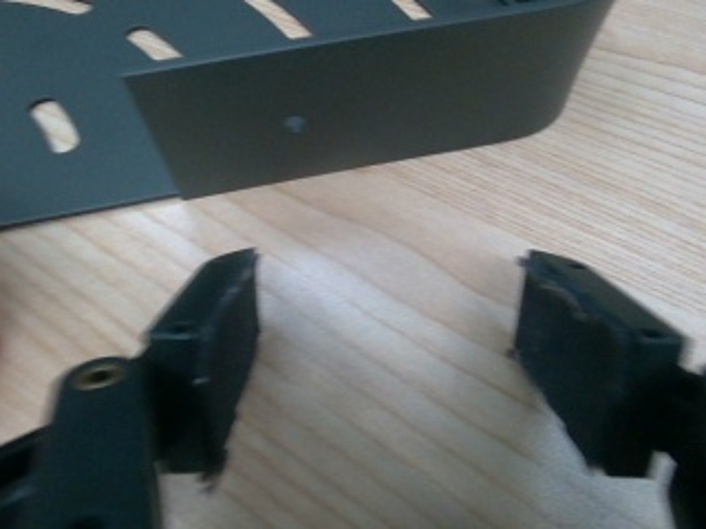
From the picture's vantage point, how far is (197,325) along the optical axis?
0.218 feet

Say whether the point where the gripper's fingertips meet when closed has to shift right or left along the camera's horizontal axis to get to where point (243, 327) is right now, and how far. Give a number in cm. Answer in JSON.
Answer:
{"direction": "left", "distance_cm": 2.5}

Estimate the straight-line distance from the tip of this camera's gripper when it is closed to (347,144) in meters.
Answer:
0.04

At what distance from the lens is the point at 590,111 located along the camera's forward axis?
14.4 centimetres

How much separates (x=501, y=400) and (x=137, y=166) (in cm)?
11.0

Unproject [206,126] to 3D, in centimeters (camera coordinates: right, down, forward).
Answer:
(-3.3, -3.1, 10.7)

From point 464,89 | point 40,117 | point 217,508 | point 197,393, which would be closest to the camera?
point 197,393

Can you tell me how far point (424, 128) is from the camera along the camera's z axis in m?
0.12

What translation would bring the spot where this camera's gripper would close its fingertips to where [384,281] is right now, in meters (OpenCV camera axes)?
(0.002, -0.002, 0.003)

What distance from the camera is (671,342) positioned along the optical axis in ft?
0.21

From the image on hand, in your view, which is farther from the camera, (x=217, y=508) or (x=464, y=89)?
(x=464, y=89)

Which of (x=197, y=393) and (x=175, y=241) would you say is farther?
(x=175, y=241)

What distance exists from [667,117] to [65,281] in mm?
172

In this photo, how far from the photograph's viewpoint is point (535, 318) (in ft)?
0.28

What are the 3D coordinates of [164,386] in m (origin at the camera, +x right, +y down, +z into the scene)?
(-0.026, 0.017, 0.065)

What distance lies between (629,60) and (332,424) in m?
0.15

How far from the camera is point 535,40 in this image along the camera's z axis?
109 millimetres

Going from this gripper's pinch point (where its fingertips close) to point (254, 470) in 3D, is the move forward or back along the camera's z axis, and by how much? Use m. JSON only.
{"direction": "back", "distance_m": 0.018}

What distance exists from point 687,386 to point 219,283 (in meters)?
0.07

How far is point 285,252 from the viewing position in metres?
0.12

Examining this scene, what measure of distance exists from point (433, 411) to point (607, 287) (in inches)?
1.69

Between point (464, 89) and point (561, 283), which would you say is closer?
point (561, 283)

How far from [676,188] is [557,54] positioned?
5.1 cm

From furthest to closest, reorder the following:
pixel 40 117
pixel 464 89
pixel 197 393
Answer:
pixel 40 117
pixel 464 89
pixel 197 393

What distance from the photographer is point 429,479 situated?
0.10m

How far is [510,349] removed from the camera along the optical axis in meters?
0.11

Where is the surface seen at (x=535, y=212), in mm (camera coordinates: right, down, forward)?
(47, -14, 126)
